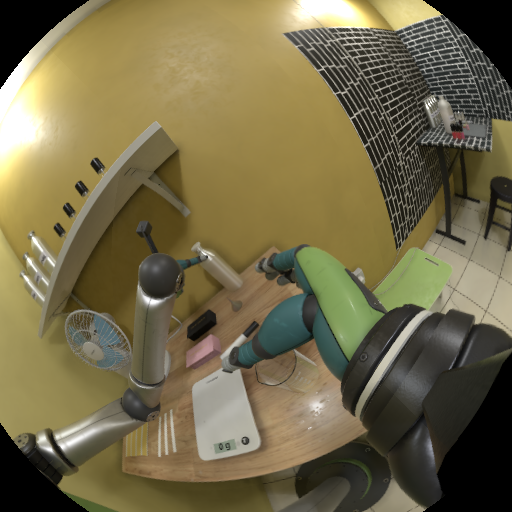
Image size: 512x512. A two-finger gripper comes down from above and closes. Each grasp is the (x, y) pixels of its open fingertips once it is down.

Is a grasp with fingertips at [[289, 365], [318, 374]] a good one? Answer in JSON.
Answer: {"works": true}

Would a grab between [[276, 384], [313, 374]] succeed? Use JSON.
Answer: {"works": false, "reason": "blocked"}

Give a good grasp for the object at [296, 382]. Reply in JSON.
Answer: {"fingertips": [[289, 396], [306, 350]]}

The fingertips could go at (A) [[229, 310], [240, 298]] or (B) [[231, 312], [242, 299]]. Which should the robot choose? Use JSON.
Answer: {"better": "A", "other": "misses"}

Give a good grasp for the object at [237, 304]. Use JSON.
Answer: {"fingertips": [[231, 312], [239, 295]]}

